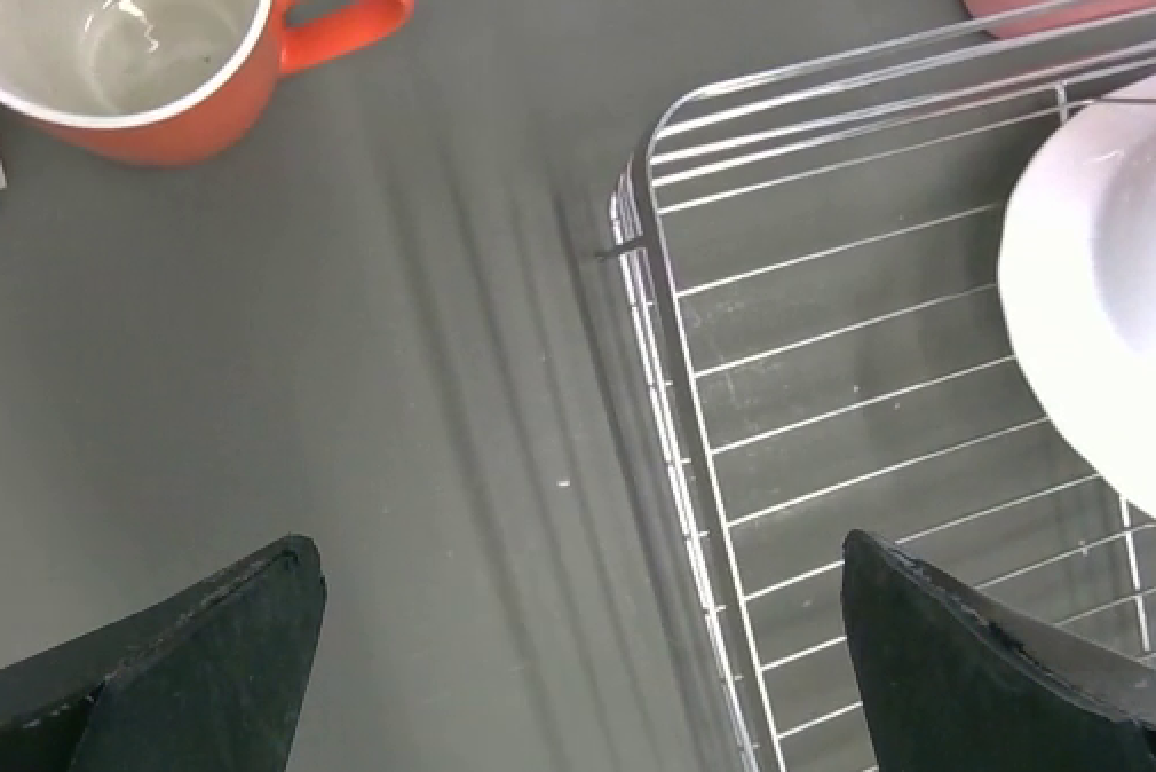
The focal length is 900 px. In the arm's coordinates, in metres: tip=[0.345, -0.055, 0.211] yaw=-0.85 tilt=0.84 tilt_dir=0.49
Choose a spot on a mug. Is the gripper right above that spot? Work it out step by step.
Mug: pixel (104, 5)
Where the gripper would land: (462, 463)
Offset right in the image: about -0.116 m
Offset up in the image: about 0.153 m
Image right, in the arm's axes = (cos(yaw), sin(yaw)) = (cos(-0.85), sin(-0.85)) = (0.660, -0.751)
Image up, in the arm's axes = (-sin(yaw), cos(yaw)) = (0.751, 0.660)
Move = offset right * image right + offset up * image up = -0.116 * (0.660, -0.751) + 0.153 * (0.751, 0.660) = (0.038, 0.188) m
Goal = tip + move = (0.345, -0.055) + (0.038, 0.188) = (0.383, 0.133) m
Length of the move = sqrt(0.038^2 + 0.188^2) = 0.192 m
Lined up (within 0.02 m)? 0.192 >= 0.02, so no
